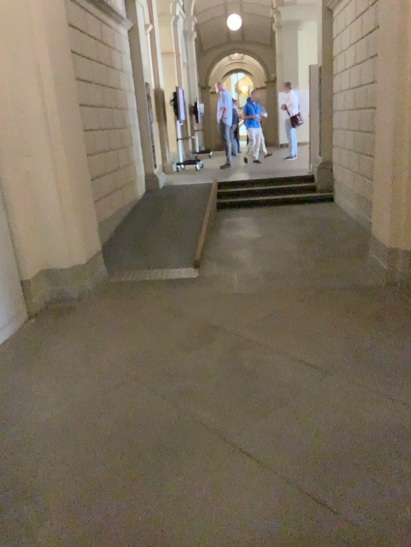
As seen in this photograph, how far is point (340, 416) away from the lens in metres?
2.31

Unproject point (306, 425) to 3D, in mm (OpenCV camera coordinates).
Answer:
(499, 777, 2262)

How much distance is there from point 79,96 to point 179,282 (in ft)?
6.48

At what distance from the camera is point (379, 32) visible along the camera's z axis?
369 cm

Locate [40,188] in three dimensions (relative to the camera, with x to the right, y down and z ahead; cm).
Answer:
(-135, -66, 379)

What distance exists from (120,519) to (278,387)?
1.14m

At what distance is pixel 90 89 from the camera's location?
4668 mm

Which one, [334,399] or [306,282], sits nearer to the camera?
[334,399]

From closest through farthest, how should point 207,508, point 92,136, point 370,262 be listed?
point 207,508
point 370,262
point 92,136

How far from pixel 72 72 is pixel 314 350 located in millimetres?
3150

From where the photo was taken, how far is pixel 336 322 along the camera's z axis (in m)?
3.36

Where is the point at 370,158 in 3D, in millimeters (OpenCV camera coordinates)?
(1678, -1109, 4656)

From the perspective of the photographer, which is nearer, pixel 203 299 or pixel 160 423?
pixel 160 423

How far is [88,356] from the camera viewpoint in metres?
3.12

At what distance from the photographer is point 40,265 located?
3988 mm

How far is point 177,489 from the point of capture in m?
1.93

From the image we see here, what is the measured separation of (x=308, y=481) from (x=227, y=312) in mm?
1880

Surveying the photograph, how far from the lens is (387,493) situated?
1.83 m

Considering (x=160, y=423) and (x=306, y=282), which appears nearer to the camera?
(x=160, y=423)

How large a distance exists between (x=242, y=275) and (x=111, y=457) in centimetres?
260

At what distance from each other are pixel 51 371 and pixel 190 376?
92 cm

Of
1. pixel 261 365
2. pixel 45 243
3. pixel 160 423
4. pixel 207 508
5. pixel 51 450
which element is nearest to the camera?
pixel 207 508

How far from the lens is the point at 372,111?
175 inches
